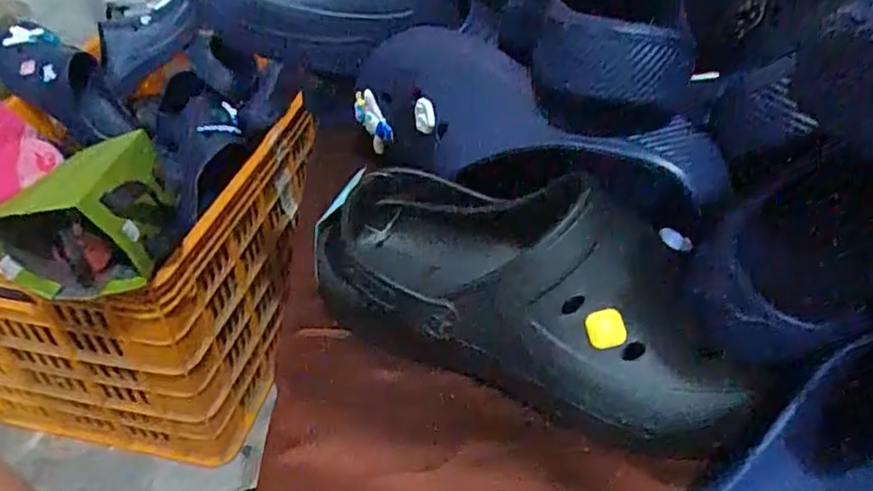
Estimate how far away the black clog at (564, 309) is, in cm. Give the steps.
Endpoints: (336, 196), (760, 376)
Physical size ≈ 26.2 cm
Size in the image = √((760 − 336)² + (376 − 196)²) = 461 px
Focal length ≈ 630 px
Depth = focal length × physical size / size in the image = 630 × 26.2 / 461 = 35.8 cm
